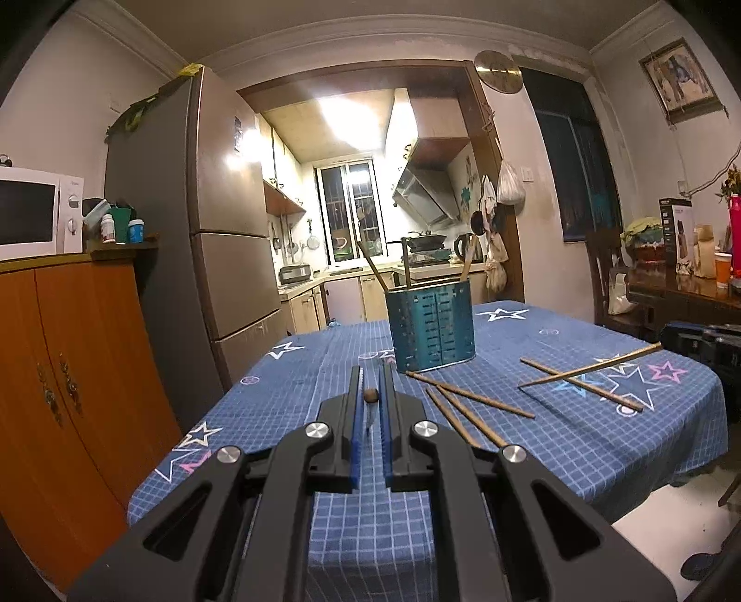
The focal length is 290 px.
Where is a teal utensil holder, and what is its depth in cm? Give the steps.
Location: (432, 329)
Edge pixels: (390, 331), (473, 321)
Apparent span = sqrt((473 - 390)**2 + (331 - 321)**2) = 84 px
True span ~ 14.6 cm
Distance = focal length * true span / apparent span = 290 * 14.6 / 84 = 50.4 cm
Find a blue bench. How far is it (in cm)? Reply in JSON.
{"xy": [324, 371], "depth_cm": 54.4}
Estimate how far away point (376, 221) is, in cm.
368.3
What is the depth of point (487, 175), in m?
1.500
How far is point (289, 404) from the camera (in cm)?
42.0
